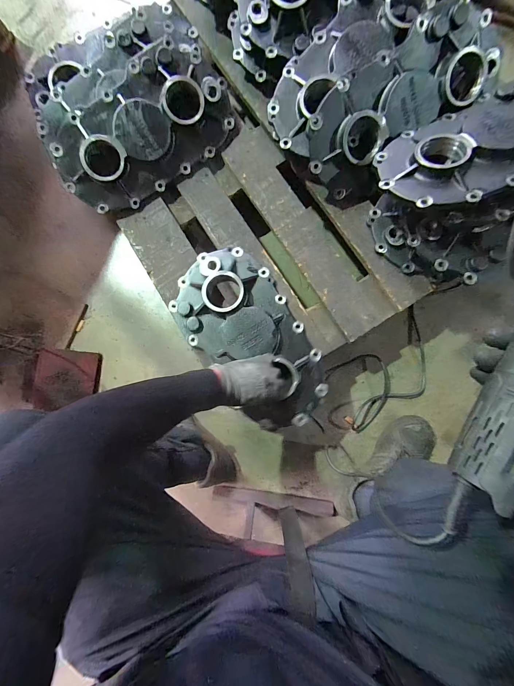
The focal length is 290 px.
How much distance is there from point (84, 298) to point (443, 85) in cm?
95.6

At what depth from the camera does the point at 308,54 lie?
22.82 inches

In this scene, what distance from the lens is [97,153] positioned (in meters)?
0.623

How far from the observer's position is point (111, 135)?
0.615 m

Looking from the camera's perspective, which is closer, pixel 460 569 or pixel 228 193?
pixel 460 569

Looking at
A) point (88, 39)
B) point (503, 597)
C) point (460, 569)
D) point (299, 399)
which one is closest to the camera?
point (503, 597)

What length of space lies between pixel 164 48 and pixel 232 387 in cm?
71.6

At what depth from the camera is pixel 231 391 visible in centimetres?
49.2

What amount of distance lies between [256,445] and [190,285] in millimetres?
430

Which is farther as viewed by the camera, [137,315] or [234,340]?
[137,315]

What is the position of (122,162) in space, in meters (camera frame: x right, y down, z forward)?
(-0.294, -0.396, 0.634)

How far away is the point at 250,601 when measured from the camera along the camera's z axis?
33.1 cm

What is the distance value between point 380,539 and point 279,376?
28.4cm

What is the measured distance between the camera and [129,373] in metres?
0.793

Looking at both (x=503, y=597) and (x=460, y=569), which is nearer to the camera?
(x=503, y=597)

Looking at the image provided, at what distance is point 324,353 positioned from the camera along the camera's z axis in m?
0.626

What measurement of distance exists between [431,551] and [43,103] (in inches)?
42.87

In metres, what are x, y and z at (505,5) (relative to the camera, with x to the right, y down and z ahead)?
(0.669, -0.907, 0.779)

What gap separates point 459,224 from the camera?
20.11 inches

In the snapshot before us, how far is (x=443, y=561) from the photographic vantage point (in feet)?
1.064

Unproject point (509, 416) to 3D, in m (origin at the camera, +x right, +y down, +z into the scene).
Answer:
(0.203, 0.059, 0.233)

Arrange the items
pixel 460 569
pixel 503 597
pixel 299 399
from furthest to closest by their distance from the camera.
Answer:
pixel 299 399
pixel 460 569
pixel 503 597

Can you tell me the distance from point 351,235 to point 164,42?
564 mm
